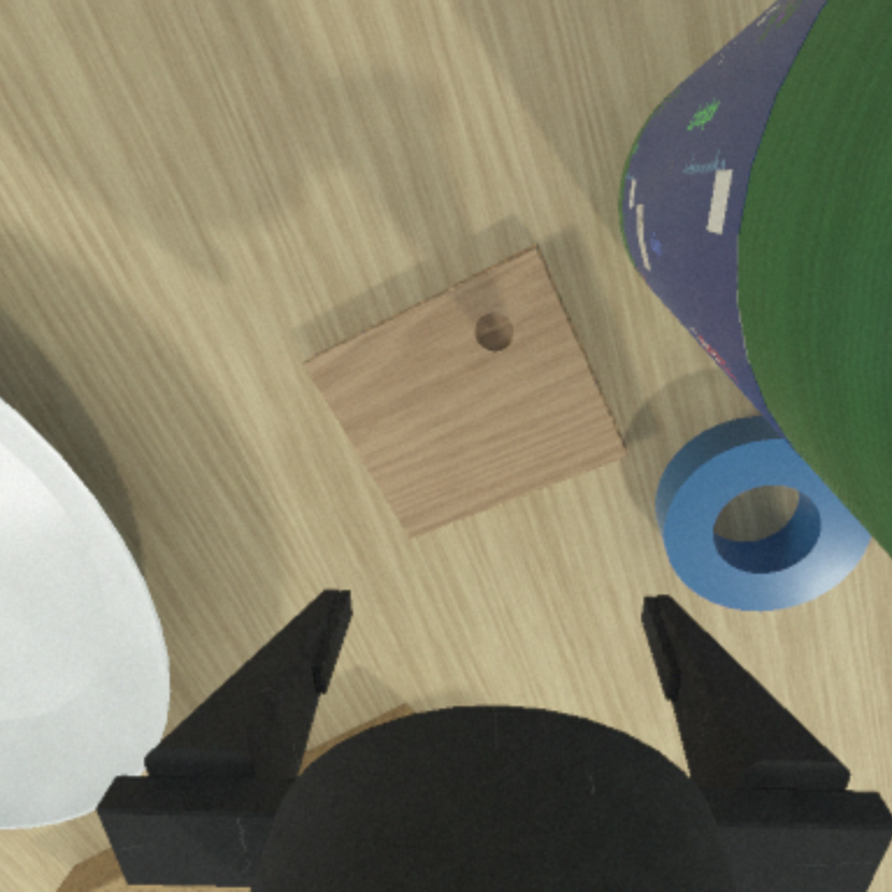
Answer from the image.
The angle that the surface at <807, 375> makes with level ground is 90 deg.
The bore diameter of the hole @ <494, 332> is 12 mm.
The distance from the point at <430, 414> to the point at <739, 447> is 94 mm.
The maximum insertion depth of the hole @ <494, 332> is 5 mm.
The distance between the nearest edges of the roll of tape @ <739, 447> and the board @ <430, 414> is 16 mm.
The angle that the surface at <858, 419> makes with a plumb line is 26 deg.
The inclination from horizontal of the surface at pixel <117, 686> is 27 deg.
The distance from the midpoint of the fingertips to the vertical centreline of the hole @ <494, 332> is 51 mm.
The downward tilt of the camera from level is 64 deg.
